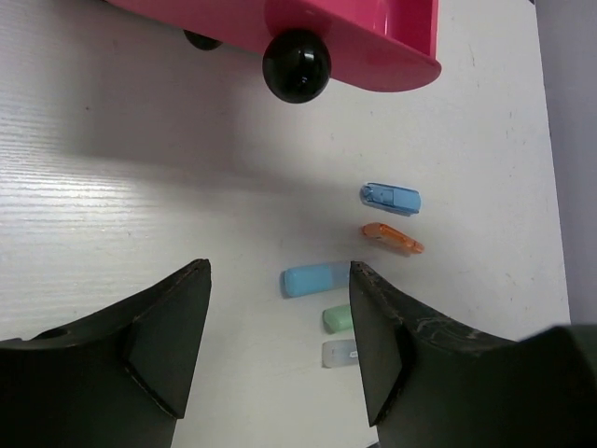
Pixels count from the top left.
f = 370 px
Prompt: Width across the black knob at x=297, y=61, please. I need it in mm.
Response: 30 millimeters

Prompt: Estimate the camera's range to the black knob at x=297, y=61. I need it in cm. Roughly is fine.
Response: 15 centimeters

